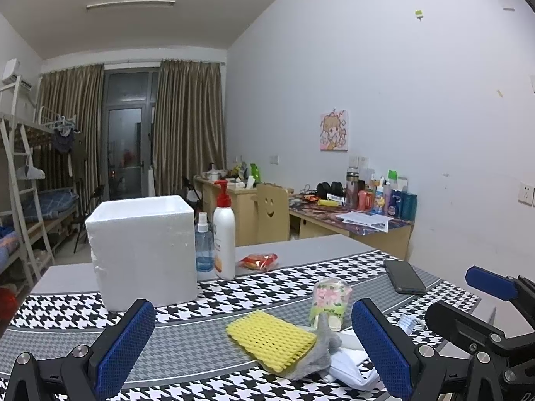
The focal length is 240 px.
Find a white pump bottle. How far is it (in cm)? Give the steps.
Location: (224, 232)
Edges: (223, 180), (223, 279)
Size in the image = 279 − 180 = 99 px
Real size ≈ 19.6 cm
Depth = focal length × real size / size in the image = 240 × 19.6 / 99 = 47.5 cm
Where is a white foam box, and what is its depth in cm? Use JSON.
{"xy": [145, 250], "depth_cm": 33.2}
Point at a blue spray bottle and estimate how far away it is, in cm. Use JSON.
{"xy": [203, 248], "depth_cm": 50.0}
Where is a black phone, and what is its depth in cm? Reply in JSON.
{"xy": [404, 277], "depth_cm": 45.0}
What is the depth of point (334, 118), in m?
1.546
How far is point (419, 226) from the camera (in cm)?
106.5
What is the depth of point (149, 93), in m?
3.197
